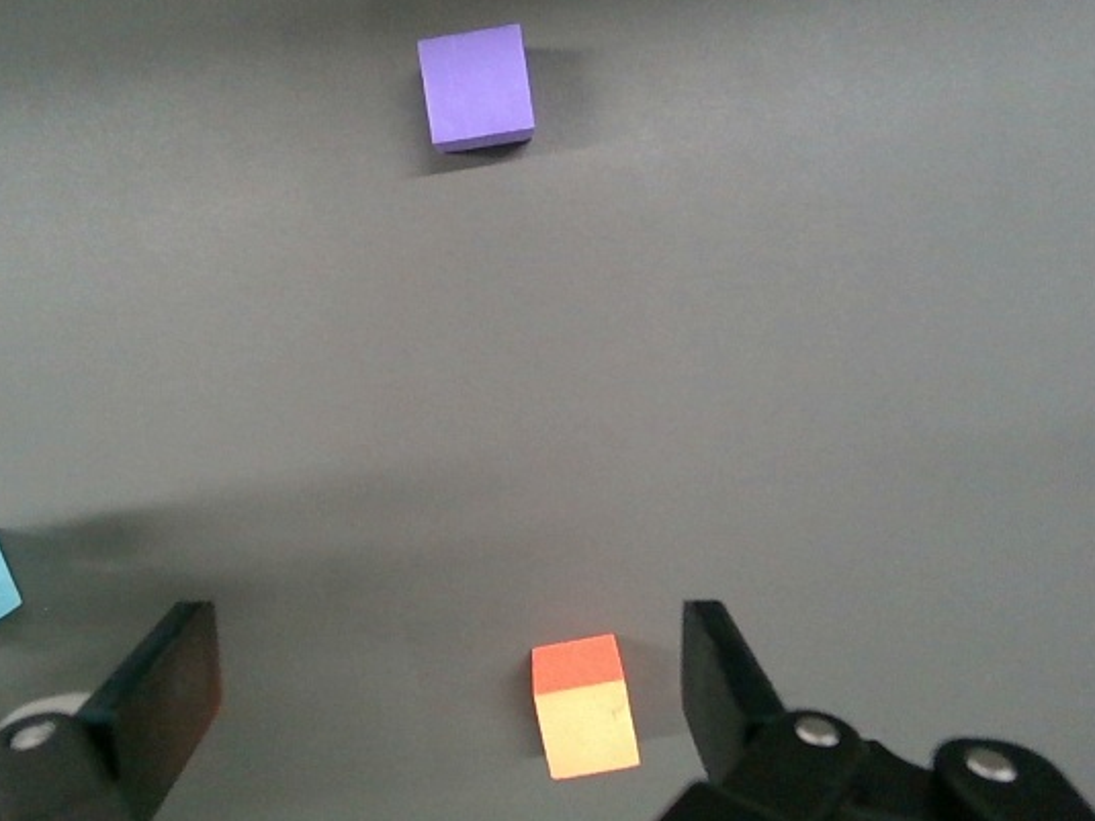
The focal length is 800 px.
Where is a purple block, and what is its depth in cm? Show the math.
Position in the image: (473, 70)
Endpoints: (468, 33), (486, 146)
Apparent span = sqrt((486 - 468)**2 + (146 - 33)**2) = 114 px
True span ~ 6.5 cm
Depth = focal length * true span / apparent span = 800 * 6.5 / 114 = 45.6 cm
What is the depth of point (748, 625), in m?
0.564
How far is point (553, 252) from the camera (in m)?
0.532
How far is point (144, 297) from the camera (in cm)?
54.6
